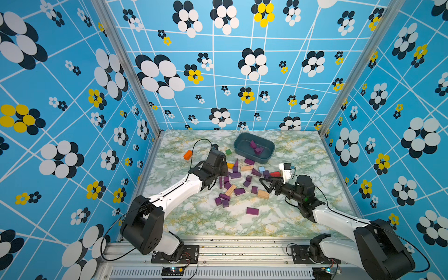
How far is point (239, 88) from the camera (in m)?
1.019
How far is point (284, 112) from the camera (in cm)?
114.6
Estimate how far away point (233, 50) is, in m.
0.859
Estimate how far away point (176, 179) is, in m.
0.995
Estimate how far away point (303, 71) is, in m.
0.933
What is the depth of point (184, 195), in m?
0.532
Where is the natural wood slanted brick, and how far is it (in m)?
(228, 193), 0.926 m
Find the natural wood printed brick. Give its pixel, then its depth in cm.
(244, 168), 102.5 cm
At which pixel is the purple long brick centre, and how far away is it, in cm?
(238, 191), 92.5 cm
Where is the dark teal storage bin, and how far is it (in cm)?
(268, 146), 110.3 cm
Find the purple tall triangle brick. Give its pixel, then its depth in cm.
(235, 170), 100.8 cm
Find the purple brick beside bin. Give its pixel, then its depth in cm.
(248, 161), 106.3 cm
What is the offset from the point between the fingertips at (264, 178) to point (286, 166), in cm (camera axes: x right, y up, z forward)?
8.2, 7.1, -8.0
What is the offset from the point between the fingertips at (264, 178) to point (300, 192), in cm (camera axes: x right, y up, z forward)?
11.4, -2.6, -15.4
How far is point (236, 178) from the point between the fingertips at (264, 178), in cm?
21.1
